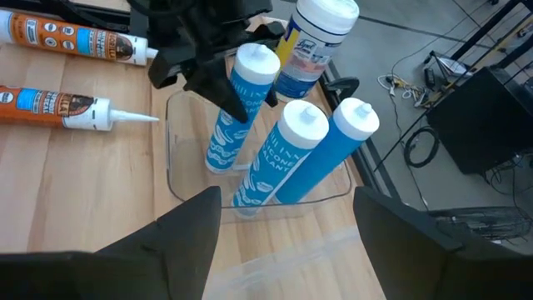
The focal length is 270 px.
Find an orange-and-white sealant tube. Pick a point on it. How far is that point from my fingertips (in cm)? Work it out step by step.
Where the fingertips would meet: pixel (290, 196), depth ≈ 10.9 cm
Orange-and-white sealant tube: pixel (28, 30), depth ≈ 42.4 cm
Ahead = object depth − fingertip depth = 42.4 − 10.9 = 31.5 cm
Right of the fingertips ≈ -38.3 cm
Down from the fingertips ≈ -20.9 cm
Total distance = √(ahead² + right² + down²) = √(31.5² + (-38.3)² + (-20.9)²) = 53.8 cm
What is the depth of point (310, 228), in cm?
44.3
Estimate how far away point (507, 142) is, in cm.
183.0
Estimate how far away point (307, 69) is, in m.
0.514
